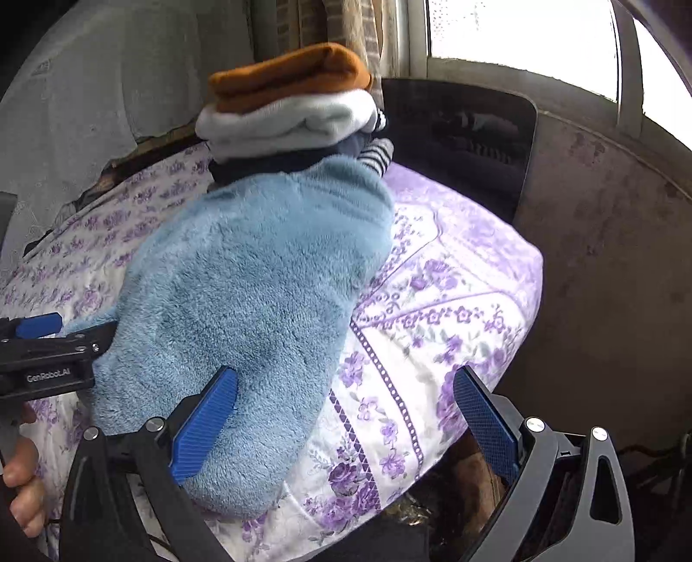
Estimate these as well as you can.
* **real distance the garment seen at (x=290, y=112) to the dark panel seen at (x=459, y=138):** 0.427 m.
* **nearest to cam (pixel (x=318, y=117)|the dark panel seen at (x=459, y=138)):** Pixel (x=318, y=117).
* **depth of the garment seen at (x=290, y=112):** 0.196 m.
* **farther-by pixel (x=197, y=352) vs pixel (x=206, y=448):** 0.038 m.
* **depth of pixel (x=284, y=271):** 0.138 m.
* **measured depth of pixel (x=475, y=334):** 0.178 m.
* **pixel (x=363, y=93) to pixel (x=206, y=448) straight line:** 0.329 m.
